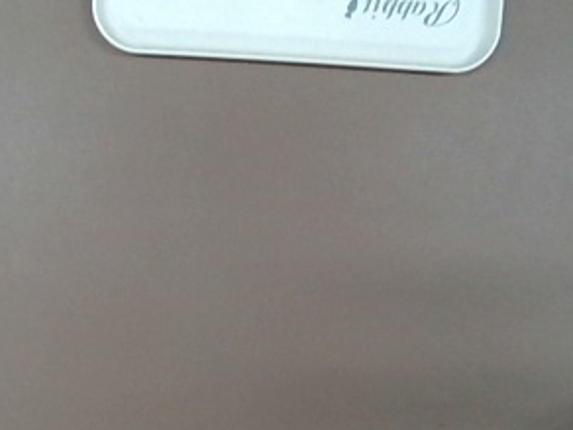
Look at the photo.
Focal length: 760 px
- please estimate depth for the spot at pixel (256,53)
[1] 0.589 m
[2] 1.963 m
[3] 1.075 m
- [1]
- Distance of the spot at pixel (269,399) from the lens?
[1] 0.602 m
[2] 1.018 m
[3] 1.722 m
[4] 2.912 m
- [1]
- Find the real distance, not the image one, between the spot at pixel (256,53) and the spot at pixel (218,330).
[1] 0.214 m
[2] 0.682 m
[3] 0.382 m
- [1]
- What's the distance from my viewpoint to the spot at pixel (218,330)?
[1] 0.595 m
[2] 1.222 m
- [1]
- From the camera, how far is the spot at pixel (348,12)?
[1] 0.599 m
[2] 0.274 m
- [1]
